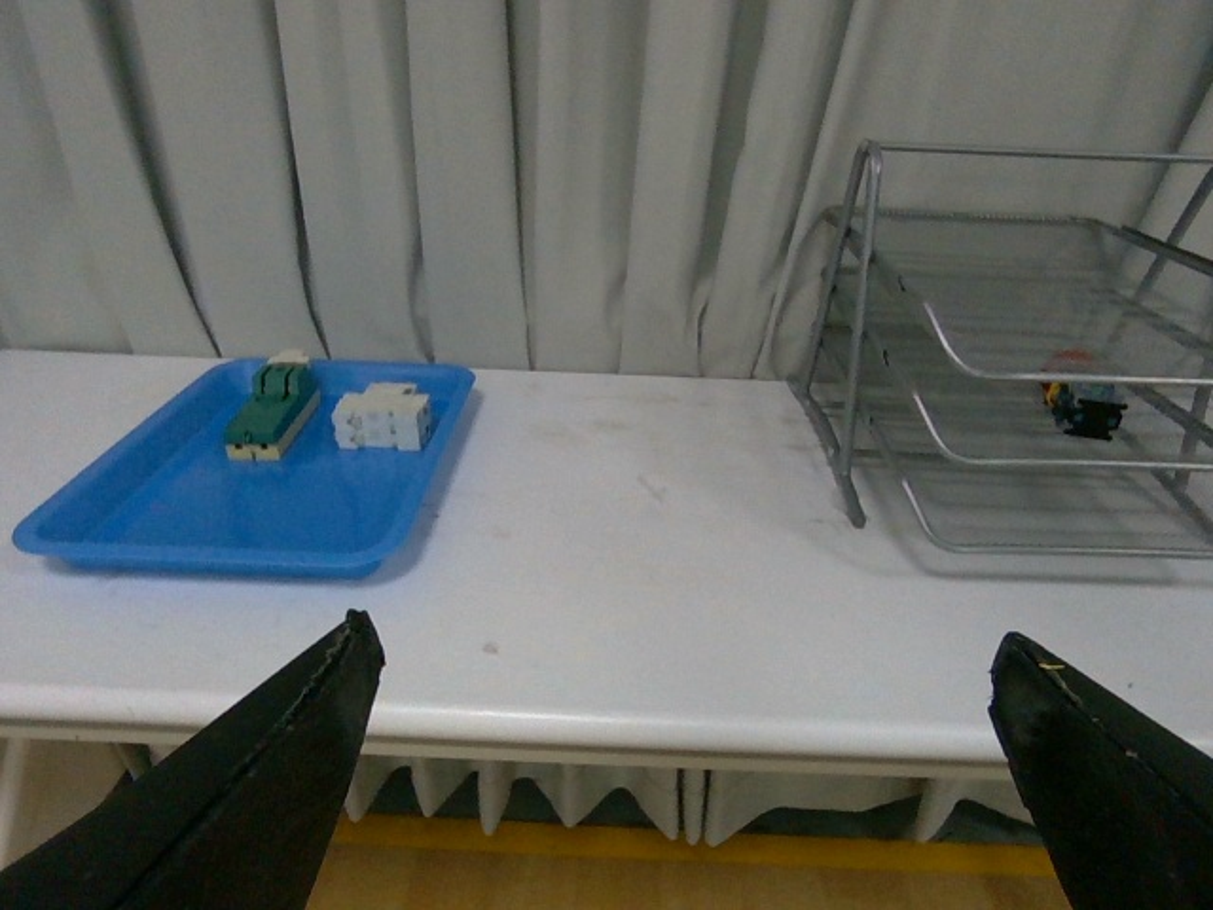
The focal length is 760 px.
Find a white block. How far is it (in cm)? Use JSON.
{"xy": [383, 419], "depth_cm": 64.4}
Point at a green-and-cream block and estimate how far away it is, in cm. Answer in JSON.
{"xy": [271, 410], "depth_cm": 64.8}
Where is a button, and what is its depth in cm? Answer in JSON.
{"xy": [1085, 402], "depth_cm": 67.1}
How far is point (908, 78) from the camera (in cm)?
63.6
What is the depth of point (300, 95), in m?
0.648
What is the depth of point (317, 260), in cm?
73.7
